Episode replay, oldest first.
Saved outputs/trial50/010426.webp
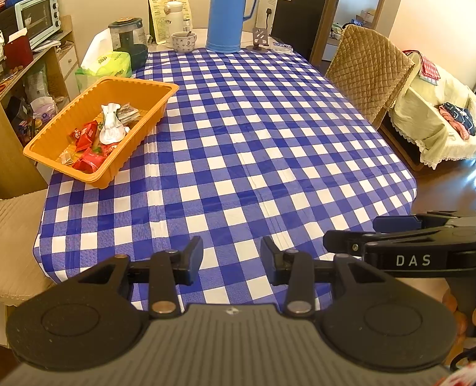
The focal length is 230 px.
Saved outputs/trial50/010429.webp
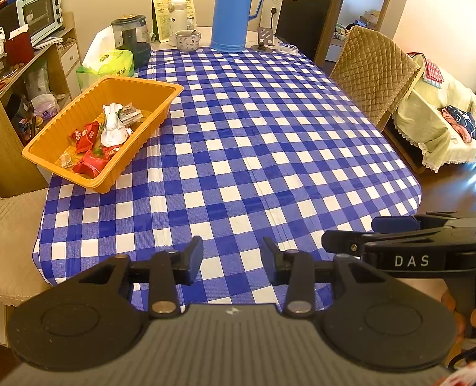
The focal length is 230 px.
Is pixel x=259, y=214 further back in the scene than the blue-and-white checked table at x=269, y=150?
Nope
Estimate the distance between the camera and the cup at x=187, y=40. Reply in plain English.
Roughly 24.6 inches from the viewpoint.
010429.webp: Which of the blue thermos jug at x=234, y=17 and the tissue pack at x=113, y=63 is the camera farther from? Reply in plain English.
The blue thermos jug is the farther one.
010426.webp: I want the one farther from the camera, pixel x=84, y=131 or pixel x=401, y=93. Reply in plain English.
Pixel x=401, y=93, I'd say.
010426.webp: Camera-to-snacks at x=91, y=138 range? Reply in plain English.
About 14.8 inches from the camera.
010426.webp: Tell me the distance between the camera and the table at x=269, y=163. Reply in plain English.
Approximately 16.0 inches.
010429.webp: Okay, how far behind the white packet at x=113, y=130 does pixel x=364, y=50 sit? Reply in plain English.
by 19.1 inches
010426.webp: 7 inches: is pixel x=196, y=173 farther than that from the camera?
Yep
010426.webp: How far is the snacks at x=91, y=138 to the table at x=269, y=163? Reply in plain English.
Around 13.5 inches, point to point.
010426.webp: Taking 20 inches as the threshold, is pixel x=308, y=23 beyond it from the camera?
Yep
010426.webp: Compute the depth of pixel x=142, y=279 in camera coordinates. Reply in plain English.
That's 3.4 inches.
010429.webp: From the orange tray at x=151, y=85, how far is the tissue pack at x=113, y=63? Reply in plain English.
Straight line: 6.9 inches.
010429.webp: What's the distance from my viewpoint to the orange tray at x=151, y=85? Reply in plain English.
The orange tray at x=151, y=85 sits about 16.1 inches away.
